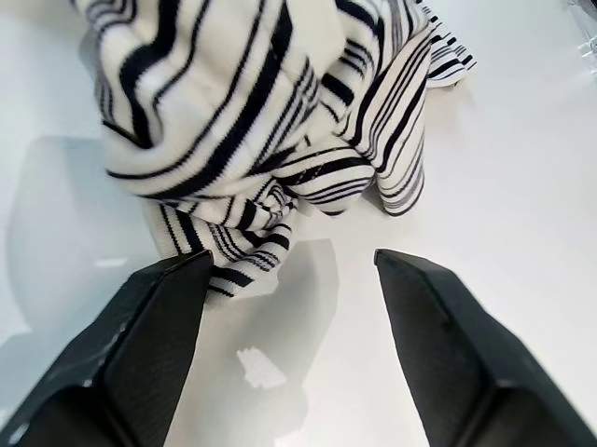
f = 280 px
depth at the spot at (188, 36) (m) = 0.061
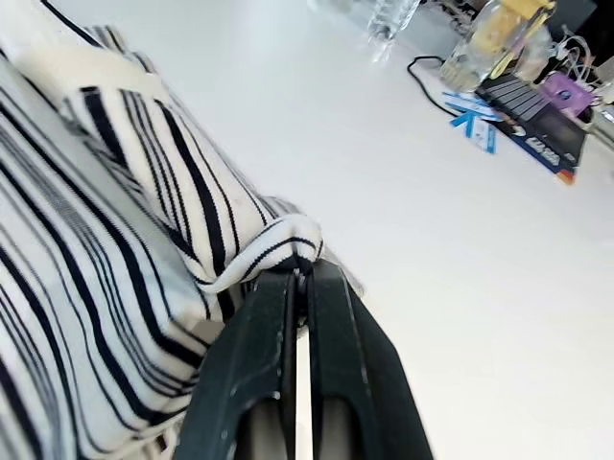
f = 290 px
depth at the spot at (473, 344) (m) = 0.221
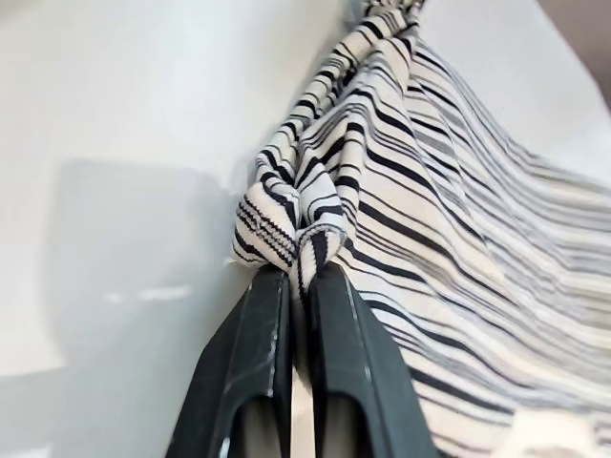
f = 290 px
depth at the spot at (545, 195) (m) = 0.265
